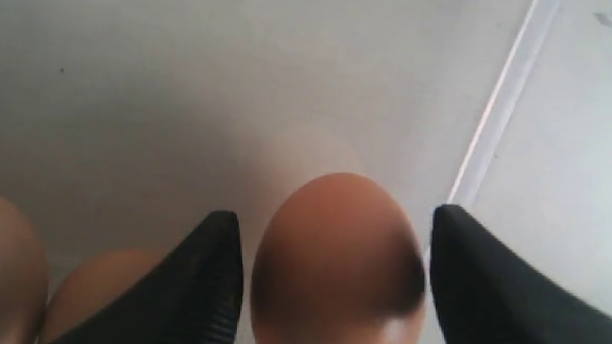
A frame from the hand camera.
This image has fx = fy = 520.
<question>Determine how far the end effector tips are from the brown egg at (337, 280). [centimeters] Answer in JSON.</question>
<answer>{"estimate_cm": 1.3}</answer>
